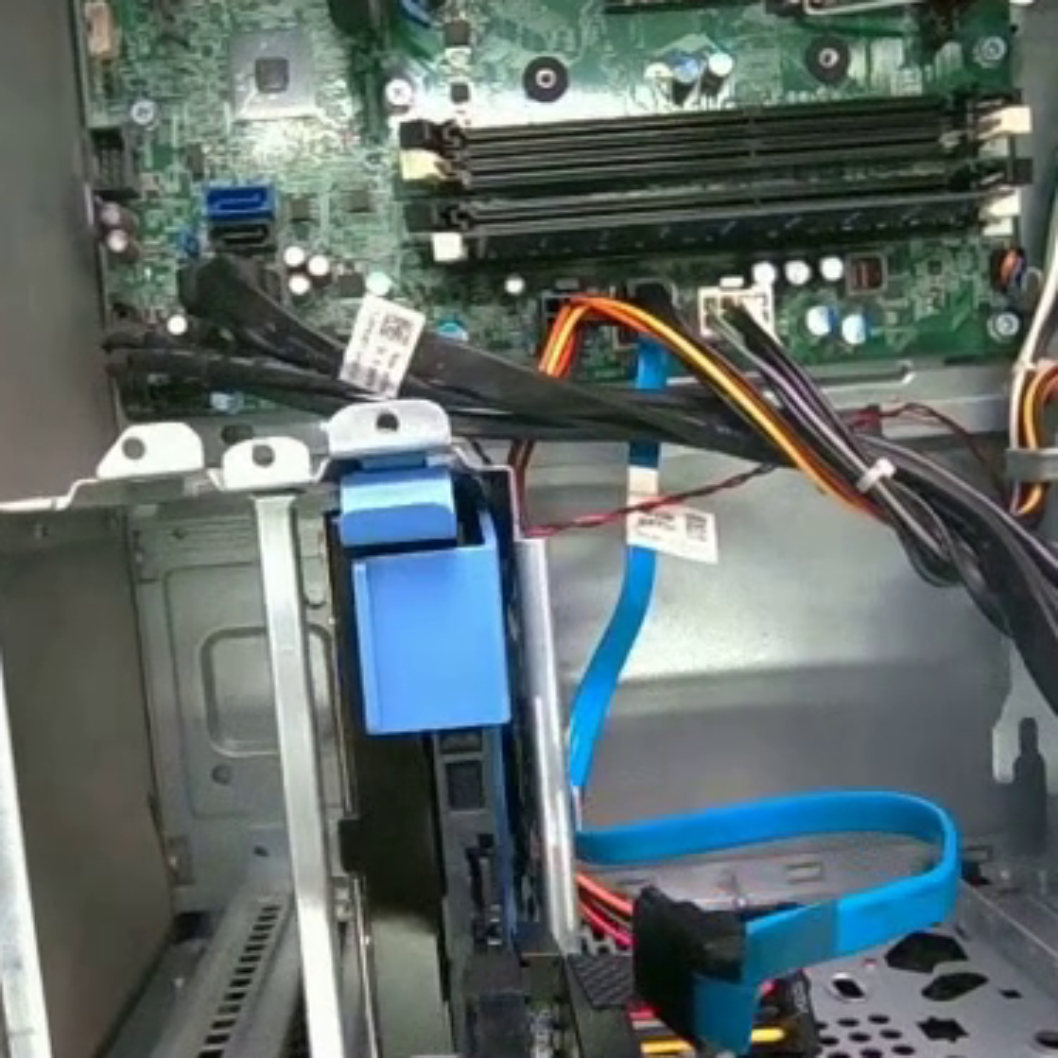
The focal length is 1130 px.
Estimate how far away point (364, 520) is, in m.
0.158
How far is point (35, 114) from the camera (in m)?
0.255
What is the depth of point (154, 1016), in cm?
26.1
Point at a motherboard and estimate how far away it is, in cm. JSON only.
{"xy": [469, 103], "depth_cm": 29.6}
